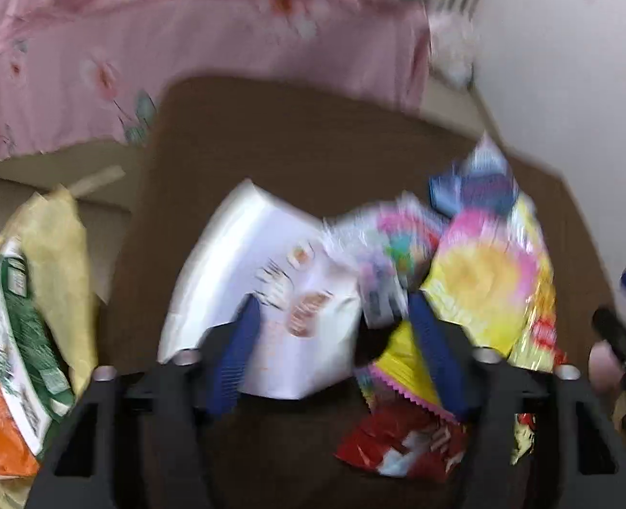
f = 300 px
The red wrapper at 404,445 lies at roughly 11.9 cm from the camera.
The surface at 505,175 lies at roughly 18.1 cm from the camera.
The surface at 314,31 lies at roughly 27.0 cm from the camera.
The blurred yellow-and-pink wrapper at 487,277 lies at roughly 14.5 cm from the camera.
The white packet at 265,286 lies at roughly 13.3 cm from the camera.
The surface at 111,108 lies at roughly 37.7 cm from the camera.
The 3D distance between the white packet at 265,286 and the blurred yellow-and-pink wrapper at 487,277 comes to 11.9 cm.
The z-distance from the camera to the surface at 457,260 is 14.8 cm.
